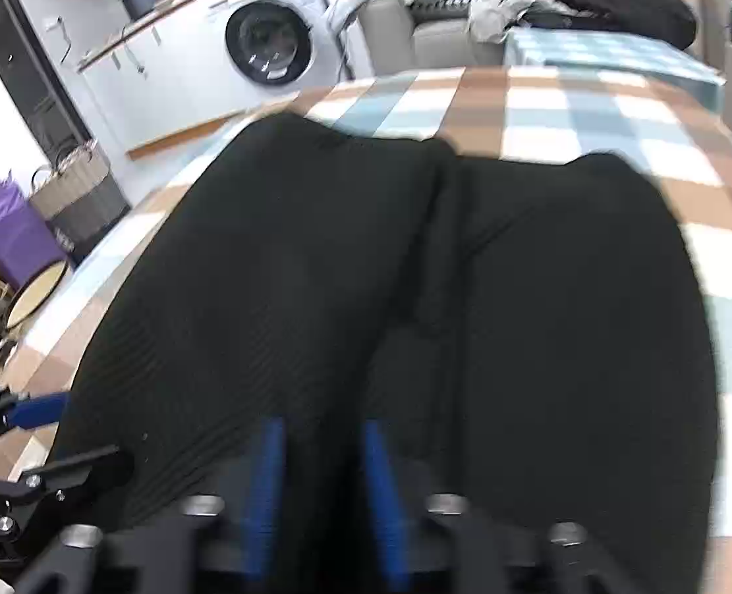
Prompt: What's the depth of the spot at pixel (x=544, y=176) in this frame?
Response: 252 millimeters

Prompt: Report the depth value at the spot at pixel (x=120, y=310).
Response: 166 millimeters

Prompt: Tell me if the spot at pixel (x=551, y=318) is beyond 100 millimeters from the camera.
Response: yes

Prompt: If you measured straight from the spot at pixel (x=214, y=112) to the spot at pixel (x=551, y=318) with a ruler, what would you get?
Response: 2423 millimeters

Prompt: distance from camera to the spot at pixel (x=593, y=349)?
Response: 162 millimeters

Prompt: At what distance from the camera does the spot at pixel (x=656, y=407) appear?
Response: 134 millimeters

Prompt: Work out whether the spot at pixel (x=68, y=540) or the spot at pixel (x=214, y=112) is the more distant one.
Response: the spot at pixel (x=214, y=112)

